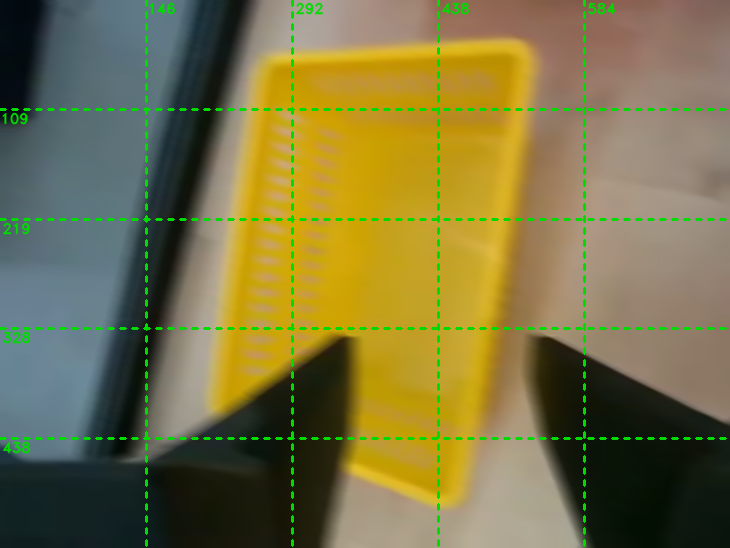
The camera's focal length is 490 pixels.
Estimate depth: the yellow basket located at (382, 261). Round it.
9 in
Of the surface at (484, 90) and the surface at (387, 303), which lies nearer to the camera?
the surface at (484, 90)
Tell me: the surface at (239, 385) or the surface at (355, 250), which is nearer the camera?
the surface at (239, 385)
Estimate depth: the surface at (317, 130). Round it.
9 in
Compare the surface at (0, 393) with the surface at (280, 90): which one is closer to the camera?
the surface at (280, 90)
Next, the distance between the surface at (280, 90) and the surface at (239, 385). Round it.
5 in
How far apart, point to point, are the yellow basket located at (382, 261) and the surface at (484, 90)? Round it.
4 in
